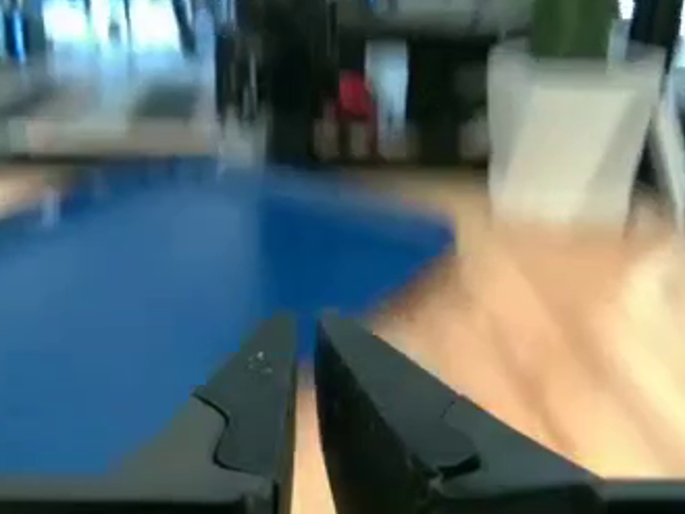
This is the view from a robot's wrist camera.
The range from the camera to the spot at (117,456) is thirteen inches.
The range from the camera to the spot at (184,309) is eighteen inches.
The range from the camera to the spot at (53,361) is fifteen inches.
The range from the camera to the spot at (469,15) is thirty-nine inches.
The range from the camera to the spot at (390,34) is thirty-eight inches.
